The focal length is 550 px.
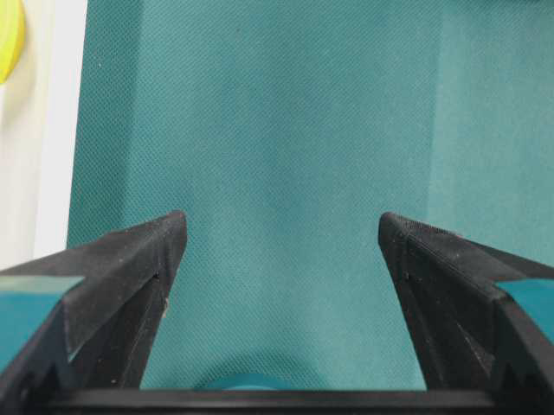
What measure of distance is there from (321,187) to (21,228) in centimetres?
12.5

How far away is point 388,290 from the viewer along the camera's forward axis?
0.238 meters

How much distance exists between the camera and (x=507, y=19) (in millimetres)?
246

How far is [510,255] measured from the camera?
114mm

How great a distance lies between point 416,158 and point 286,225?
64 mm

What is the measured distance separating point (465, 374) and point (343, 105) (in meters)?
0.144

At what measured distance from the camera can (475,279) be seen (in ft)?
0.332

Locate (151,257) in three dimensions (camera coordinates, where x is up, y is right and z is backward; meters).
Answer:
(-0.013, -0.029, -0.137)

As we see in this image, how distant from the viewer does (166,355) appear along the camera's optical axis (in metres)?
0.228

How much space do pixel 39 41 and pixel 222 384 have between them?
0.525 ft

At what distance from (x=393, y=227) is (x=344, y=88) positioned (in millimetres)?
105

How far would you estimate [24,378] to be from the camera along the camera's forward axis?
9.0cm

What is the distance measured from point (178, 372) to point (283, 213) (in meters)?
0.079

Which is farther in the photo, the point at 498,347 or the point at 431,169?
the point at 431,169

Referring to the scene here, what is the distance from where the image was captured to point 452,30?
0.243m

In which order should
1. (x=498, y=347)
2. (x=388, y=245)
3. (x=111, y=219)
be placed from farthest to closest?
(x=111, y=219), (x=388, y=245), (x=498, y=347)

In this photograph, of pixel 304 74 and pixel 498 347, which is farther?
pixel 304 74

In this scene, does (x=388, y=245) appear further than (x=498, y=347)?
Yes

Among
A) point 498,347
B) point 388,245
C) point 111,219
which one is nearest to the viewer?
point 498,347

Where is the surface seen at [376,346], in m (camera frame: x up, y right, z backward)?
(-0.061, 0.046, -0.236)

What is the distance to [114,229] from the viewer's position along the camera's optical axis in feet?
0.746

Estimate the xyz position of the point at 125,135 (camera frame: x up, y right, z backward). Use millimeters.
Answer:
(29, -59, -229)

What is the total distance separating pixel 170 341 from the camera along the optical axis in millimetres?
229
